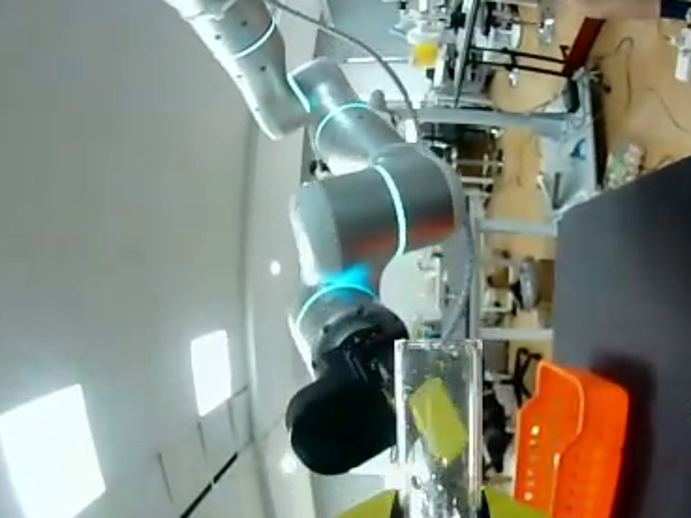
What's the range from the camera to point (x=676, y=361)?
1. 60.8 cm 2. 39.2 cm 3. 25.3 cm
3. 25.3 cm
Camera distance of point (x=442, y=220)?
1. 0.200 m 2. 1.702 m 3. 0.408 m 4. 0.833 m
3. 0.408 m
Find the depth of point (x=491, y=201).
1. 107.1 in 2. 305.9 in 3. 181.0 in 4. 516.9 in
3. 181.0 in
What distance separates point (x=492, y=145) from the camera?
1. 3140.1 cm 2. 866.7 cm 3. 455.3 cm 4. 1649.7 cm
3. 455.3 cm
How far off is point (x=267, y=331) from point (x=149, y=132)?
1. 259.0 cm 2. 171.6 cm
1. 259.0 cm
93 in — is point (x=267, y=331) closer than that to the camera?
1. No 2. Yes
1. No
